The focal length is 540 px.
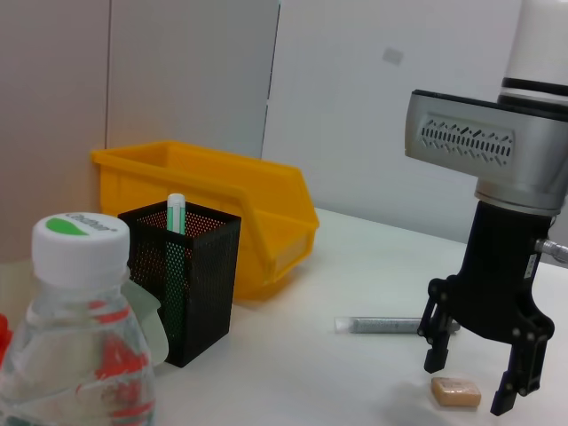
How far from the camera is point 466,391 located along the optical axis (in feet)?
1.378

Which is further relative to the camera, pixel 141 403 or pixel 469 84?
pixel 469 84

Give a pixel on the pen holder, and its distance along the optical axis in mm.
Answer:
[182,280], 402 mm

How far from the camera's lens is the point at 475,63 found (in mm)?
816

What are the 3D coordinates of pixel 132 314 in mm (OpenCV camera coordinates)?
(-56, 39, 211)

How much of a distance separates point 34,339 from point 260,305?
36.3 cm

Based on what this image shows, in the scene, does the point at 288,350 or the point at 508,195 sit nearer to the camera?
the point at 508,195

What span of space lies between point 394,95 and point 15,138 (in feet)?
1.914

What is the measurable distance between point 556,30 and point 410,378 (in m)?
0.289

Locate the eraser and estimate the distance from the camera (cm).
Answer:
[456,394], 41.8 cm

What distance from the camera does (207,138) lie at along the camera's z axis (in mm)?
778

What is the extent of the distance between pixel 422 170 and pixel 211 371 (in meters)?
0.572

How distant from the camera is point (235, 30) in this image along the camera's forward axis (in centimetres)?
78.2

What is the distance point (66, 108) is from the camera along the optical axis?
0.519 metres

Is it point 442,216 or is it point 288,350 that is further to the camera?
point 442,216

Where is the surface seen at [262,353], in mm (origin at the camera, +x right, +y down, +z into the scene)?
(-13, 117, 459)

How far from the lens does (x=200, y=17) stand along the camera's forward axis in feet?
2.261

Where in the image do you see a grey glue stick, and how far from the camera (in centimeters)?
[390,325], 51.8 centimeters

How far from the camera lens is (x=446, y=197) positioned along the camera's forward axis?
87.6cm

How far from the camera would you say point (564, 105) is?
11.50 inches
